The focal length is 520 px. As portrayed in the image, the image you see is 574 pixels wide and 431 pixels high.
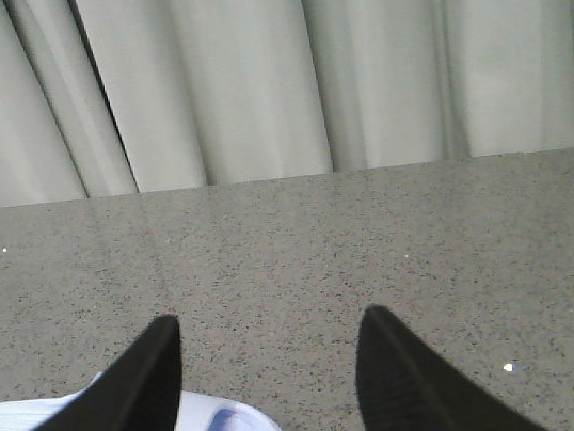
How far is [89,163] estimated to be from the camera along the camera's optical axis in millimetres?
699

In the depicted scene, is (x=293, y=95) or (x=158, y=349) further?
(x=293, y=95)

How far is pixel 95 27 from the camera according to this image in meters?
0.596

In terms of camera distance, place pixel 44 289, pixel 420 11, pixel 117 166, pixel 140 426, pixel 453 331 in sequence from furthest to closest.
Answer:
1. pixel 117 166
2. pixel 420 11
3. pixel 44 289
4. pixel 453 331
5. pixel 140 426

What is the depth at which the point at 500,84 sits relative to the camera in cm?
60.4

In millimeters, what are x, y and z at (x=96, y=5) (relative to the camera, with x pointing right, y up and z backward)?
(-215, 237, -585)

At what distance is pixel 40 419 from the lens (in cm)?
34.2

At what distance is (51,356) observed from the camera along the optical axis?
0.432 metres

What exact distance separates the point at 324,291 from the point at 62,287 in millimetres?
268

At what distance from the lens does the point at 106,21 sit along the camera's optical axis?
59.3 centimetres

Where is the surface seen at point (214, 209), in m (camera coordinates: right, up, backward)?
(-0.087, 0.007, -0.625)

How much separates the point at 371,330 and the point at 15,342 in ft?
1.457

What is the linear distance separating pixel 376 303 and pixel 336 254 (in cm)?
8.3

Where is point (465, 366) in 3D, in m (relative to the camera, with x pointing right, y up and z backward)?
(0.121, -0.102, -0.363)

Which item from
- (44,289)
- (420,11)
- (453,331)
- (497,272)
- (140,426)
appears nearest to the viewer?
(140,426)

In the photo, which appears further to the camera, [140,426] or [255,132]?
[255,132]

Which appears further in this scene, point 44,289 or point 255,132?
point 255,132

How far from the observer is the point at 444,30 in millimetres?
601

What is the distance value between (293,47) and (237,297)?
0.980 ft

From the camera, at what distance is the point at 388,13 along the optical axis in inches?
22.71

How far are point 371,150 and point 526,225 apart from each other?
0.707 feet

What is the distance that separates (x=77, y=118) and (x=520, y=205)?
53.3 cm

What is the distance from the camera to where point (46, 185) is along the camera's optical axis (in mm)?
711
